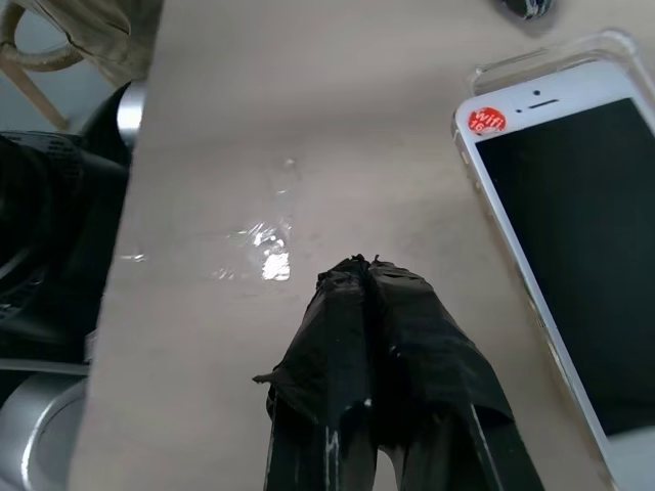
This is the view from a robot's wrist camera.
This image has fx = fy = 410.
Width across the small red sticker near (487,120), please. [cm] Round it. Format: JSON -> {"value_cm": 1}
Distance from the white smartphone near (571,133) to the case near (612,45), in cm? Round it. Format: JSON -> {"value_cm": 4}
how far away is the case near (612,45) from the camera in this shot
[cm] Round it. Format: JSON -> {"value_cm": 14}
